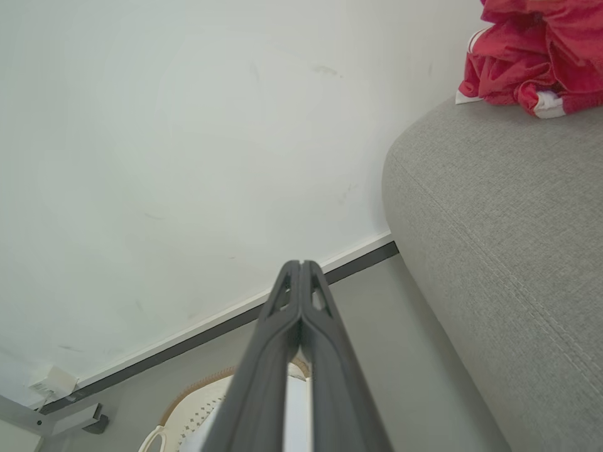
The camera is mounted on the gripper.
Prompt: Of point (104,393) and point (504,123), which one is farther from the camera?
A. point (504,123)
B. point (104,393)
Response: B

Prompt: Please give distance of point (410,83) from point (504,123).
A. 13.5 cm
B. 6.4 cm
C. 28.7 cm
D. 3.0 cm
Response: C

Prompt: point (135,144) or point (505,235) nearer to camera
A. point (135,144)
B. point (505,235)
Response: B

